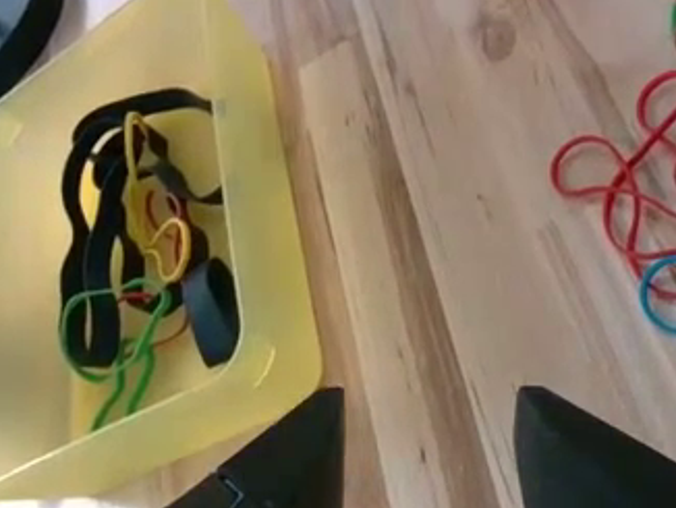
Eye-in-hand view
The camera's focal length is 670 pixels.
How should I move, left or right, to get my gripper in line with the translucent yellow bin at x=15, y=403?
left
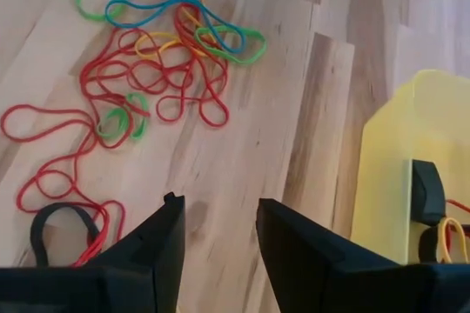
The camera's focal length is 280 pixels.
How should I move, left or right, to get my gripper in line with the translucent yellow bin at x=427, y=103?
right
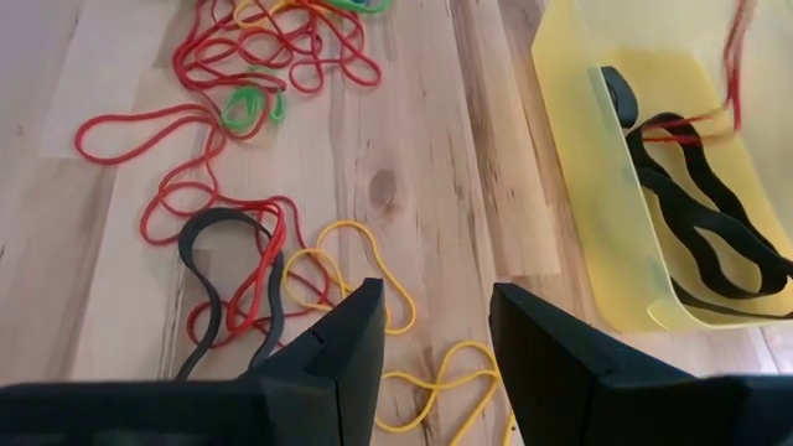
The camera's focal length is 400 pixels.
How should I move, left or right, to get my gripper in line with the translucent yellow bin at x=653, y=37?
right
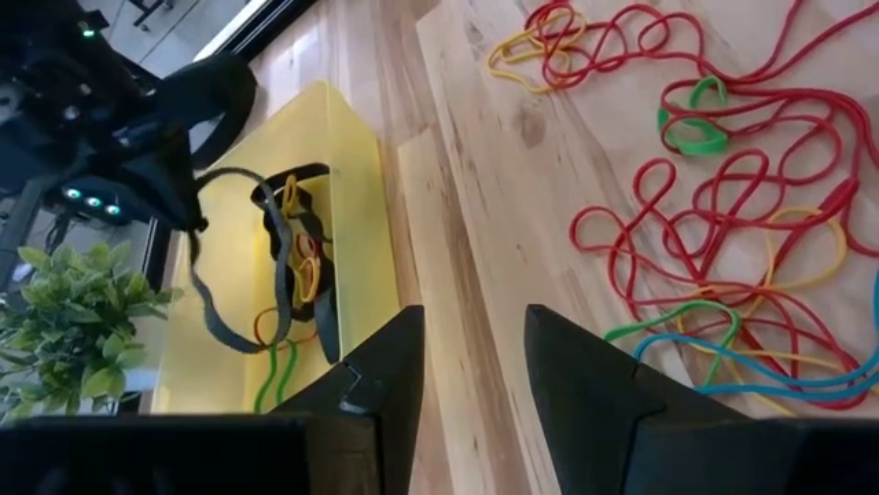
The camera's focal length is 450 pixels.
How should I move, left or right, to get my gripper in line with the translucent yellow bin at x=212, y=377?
left
